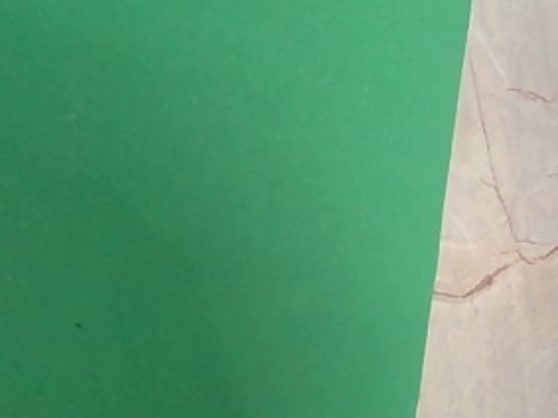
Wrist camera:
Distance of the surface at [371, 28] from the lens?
10.5 cm.

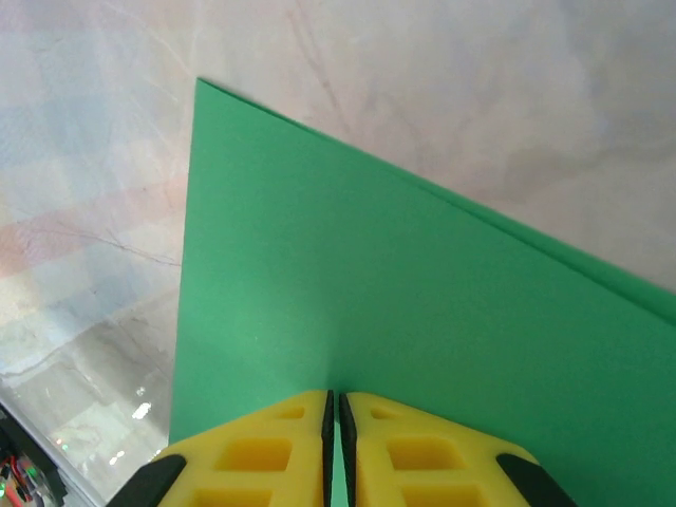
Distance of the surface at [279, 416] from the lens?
7.7 cm.

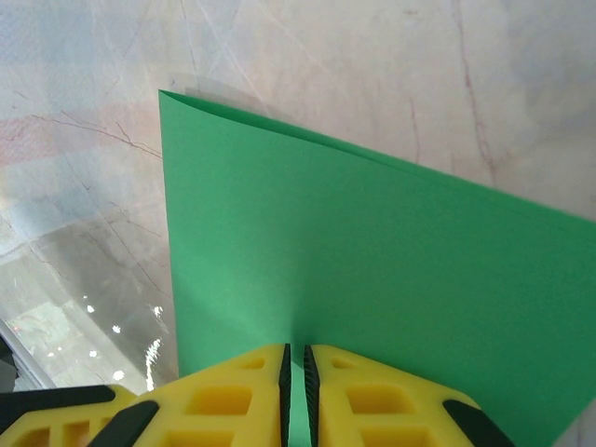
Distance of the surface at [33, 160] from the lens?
15.1 cm.

